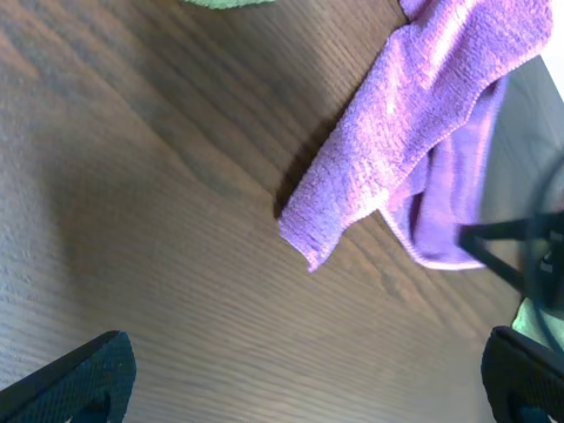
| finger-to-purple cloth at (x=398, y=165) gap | 19.7 cm |
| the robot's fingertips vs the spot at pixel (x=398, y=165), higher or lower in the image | lower |
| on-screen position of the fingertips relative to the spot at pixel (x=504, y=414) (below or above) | above |
